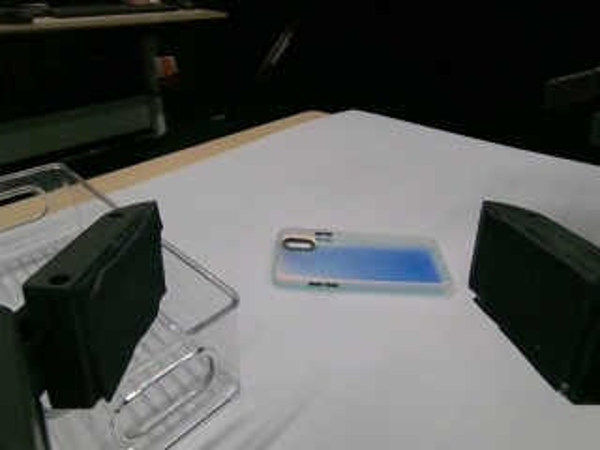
Of the spot at x=152, y=336 and the spot at x=34, y=130, the shallower in depth is the spot at x=152, y=336.
From the camera's viewpoint, the farther of the spot at x=164, y=100 and the spot at x=319, y=130 is the spot at x=164, y=100.
In camera coordinates, the spot at x=450, y=349 has a depth of 11.1 inches.
Measured from the camera, the spot at x=205, y=284 is 12.3 inches away.
In this image, the depth of the spot at x=383, y=347 is roughly 11.1 inches.
